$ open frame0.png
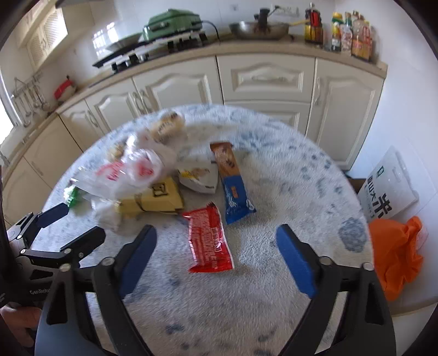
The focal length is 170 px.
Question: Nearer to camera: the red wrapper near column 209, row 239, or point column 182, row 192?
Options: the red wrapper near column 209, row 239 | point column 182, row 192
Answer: the red wrapper near column 209, row 239

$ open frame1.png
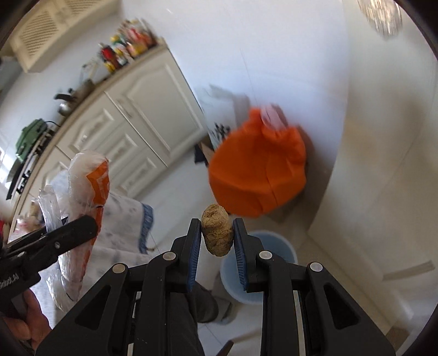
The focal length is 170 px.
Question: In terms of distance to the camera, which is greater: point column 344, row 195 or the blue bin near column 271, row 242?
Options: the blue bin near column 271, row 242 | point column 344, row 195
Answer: the blue bin near column 271, row 242

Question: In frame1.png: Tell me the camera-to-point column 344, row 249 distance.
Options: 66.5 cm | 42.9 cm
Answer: 42.9 cm

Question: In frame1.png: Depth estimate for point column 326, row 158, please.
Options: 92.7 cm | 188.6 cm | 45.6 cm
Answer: 45.6 cm

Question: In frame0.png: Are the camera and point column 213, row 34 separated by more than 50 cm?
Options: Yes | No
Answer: Yes

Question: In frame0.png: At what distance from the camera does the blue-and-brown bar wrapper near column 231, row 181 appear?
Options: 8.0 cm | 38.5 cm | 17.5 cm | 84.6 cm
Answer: 17.5 cm

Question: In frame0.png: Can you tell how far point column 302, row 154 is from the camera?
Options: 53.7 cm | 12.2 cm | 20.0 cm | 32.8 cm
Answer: 20.0 cm

